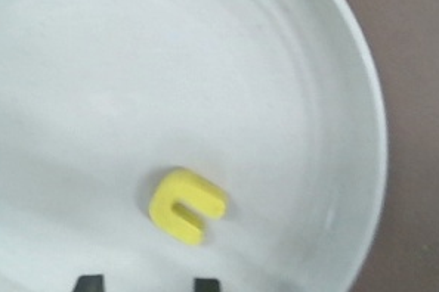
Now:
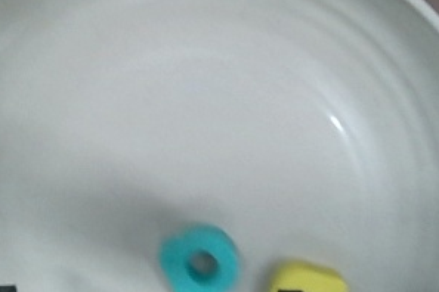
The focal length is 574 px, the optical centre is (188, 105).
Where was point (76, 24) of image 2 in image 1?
out of view
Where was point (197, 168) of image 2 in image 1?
[94, 97]
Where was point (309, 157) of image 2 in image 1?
[197, 82]
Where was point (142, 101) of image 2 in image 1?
[38, 35]
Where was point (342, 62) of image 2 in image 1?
out of view
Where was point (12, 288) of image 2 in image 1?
on the gripper
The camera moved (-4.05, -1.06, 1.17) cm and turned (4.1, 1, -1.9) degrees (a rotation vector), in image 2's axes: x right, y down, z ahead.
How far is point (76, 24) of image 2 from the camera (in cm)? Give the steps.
Match in image 1: out of view, so can't triangulate
Depth by eye ≈ 18.3 cm
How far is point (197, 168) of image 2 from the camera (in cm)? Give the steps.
Match in image 1: (94, 97)
Lens distortion: small
With the camera's turn undone = (94, 97) rotated by (-4.1, -1, 1.9) degrees = (83, 135)
Parallax in x = 83 - 197 = -114 px
Pixels from centre = 83 - 188 = -105 px
Depth = (focal length · move right - pixels from centre · move ahead) / parallax = (574 · (-4.05) - (-105) · 1.17) / (-114) = (-2324.7 - (-122.85)) / (-114) = -2201.85 / (-114) = 19.3 cm
